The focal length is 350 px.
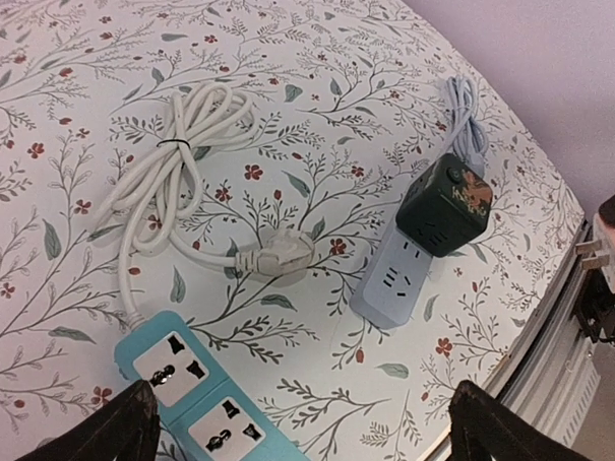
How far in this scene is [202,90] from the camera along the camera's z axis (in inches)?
10.73

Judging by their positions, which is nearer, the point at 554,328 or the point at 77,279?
the point at 77,279

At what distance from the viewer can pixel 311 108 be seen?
1.159 ft

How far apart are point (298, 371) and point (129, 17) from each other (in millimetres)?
435

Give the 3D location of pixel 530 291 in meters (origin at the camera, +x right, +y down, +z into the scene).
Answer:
(0.267, 0.074, 0.352)

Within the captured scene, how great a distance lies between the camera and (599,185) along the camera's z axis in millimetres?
506

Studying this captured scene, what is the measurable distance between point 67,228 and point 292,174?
0.638 feet

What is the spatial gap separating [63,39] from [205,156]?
9.92 inches

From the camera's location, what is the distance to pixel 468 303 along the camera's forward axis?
1.018 feet

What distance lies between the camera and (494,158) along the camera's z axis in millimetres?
445

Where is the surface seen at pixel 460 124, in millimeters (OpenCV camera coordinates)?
(199, -137, 404)

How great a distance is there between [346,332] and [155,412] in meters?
0.184

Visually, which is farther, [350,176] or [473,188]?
[350,176]

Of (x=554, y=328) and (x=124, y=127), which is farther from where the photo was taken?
(x=554, y=328)

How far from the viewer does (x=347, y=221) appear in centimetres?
30.3

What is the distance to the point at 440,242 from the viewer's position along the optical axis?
26.4cm

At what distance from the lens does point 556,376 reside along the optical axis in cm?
31.1

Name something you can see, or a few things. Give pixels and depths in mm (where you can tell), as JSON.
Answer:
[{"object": "white plug", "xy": [279, 256], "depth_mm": 233}, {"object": "grey strip", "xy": [394, 282], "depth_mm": 258}, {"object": "coiled white cable", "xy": [172, 161]}, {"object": "dark green cube", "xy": [446, 204], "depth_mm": 237}, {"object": "teal power strip", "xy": [198, 406], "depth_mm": 173}]
